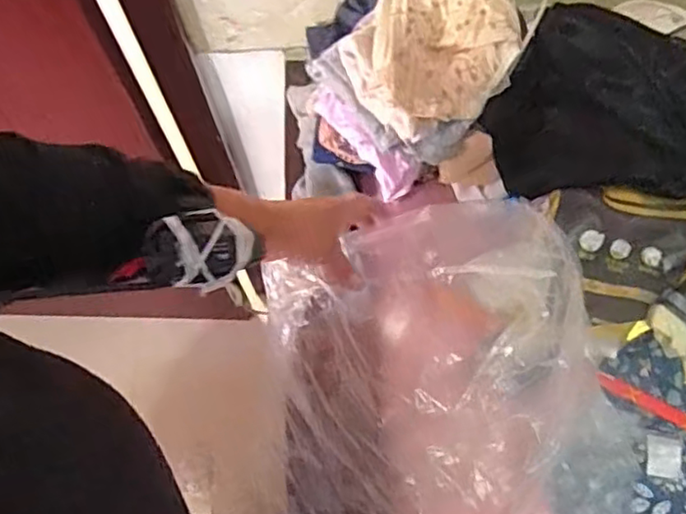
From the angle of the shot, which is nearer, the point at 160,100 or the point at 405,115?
the point at 405,115

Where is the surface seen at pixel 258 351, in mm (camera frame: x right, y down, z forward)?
(-185, 212, 1439)

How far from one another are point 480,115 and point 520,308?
23.9cm

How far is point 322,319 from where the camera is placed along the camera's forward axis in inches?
24.43

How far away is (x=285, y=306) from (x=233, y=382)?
2.712 feet

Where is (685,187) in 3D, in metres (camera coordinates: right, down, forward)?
(0.322, -0.066, 0.584)

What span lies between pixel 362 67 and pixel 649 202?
11.95 inches

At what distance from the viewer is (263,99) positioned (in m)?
1.061

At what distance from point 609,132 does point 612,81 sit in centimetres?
4.8

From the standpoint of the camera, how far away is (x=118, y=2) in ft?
2.709

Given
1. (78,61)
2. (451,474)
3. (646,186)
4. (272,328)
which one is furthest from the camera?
(78,61)

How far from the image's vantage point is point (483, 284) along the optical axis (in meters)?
0.518

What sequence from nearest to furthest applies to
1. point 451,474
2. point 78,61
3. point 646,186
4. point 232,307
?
point 451,474
point 646,186
point 78,61
point 232,307

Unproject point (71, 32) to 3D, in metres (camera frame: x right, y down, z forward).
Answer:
(-0.316, -0.260, 0.816)

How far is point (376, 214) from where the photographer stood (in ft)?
2.028

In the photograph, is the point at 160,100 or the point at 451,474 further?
the point at 160,100

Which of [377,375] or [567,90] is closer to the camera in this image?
[377,375]

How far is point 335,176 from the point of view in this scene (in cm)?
74.8

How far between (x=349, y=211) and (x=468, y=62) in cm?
19.5

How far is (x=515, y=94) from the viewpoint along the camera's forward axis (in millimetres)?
642

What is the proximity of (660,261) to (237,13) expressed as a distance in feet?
1.905

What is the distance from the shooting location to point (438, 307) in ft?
1.736

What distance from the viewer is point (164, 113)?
37.43 inches
